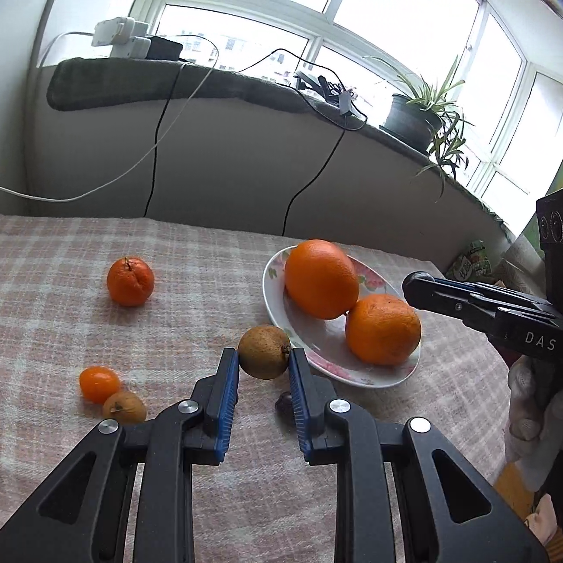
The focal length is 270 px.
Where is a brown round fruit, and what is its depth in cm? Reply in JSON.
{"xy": [263, 342], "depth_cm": 11.9}
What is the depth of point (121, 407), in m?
0.13
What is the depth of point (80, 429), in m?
0.12
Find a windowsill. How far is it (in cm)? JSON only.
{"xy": [182, 82], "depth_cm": 27.8}
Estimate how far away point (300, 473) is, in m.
0.15
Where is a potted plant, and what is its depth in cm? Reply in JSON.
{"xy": [416, 114], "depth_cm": 43.3}
